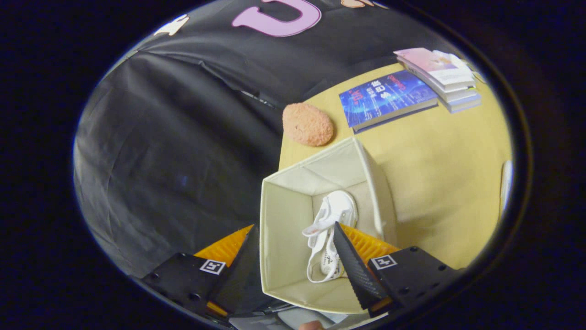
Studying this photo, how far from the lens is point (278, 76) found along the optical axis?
1.916 ft

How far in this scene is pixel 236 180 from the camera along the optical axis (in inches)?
23.26

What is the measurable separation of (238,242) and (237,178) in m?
0.537

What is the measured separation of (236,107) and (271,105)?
21.9 centimetres

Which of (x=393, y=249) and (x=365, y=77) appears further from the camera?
(x=365, y=77)

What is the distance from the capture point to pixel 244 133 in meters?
0.679

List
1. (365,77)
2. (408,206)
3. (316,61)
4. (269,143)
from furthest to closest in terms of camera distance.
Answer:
(269,143), (316,61), (365,77), (408,206)

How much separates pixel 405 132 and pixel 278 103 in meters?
0.684

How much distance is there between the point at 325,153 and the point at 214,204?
0.479 m

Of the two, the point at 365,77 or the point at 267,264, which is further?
the point at 365,77

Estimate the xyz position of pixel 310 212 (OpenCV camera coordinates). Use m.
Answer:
(0.035, 0.121, 0.364)

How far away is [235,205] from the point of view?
0.553 m

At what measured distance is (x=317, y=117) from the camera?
1.335 feet

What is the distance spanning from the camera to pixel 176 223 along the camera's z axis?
368 mm

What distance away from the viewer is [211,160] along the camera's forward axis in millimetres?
529

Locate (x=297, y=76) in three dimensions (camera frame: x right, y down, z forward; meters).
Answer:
(0.003, -0.519, 0.591)

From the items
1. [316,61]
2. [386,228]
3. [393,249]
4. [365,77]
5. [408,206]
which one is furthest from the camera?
[316,61]

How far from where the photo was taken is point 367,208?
279 mm

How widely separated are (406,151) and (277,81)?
2.185 ft

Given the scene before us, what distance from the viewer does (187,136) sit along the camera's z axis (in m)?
0.459

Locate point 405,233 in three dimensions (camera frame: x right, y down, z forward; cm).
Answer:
(20.8, 13.7, 20.8)

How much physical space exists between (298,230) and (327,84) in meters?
0.741
